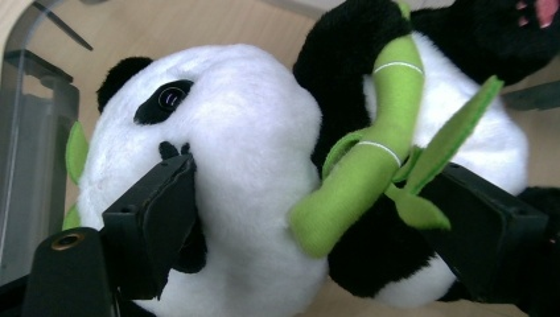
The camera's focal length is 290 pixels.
**Question:** I want to know how far the panda near [243, 132] is from the camera. Measure in centimetres. Format: JSON
**Answer:** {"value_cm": 10.5}

**Question:** Depth of the green bamboo stalk near [370, 159] from the viewer? Measure in centimetres. Format: JSON
**Answer:** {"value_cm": 10.0}

**Question:** Who's closer to the camera, pixel [94, 246] or pixel [234, 107]? Format: JSON
**Answer:** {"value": "pixel [94, 246]"}

**Question:** Checking: how far is pixel [112, 248] from my camera right now? Measure in centimetres. Format: JSON
**Answer:** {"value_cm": 6.3}

**Question:** How far off is pixel [521, 221] from whoever took this picture? Measure in centimetres. Format: JSON
**Answer:** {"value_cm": 5.7}

**Question:** How far is pixel [396, 132] from me, looking through this camera? Measure in centimetres. Format: JSON
**Answer:** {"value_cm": 10.4}

**Question:** Give the depth of pixel [160, 23] relative to the camera. Measure in centimetres. Format: JSON
**Answer:** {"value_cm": 26.5}

**Question:** What is the distance between the camera and pixel [20, 172]? Measure in centimetres. Format: JSON
**Answer:** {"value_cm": 10.7}

